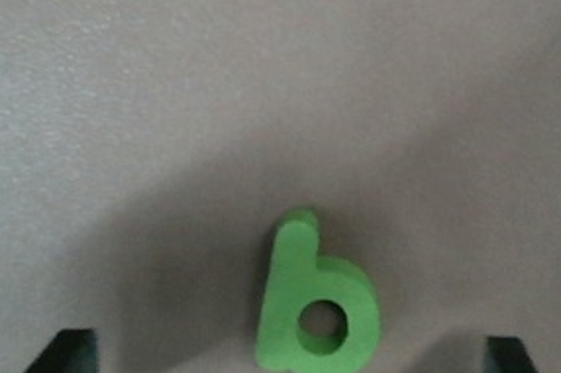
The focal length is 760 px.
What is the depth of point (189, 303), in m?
0.163
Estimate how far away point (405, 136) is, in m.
0.157
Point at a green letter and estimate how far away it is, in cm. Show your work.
Location: (303, 279)
Opposite edges: (267, 286), (377, 307)
Span in the image = sqrt((377 - 267)^2 + (307 - 286)^2) = 112 px
True span ≈ 2.3 cm
Distance = focal length * true span / span in the image = 760 * 2.3 / 112 = 15.6 cm
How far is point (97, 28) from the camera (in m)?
0.153
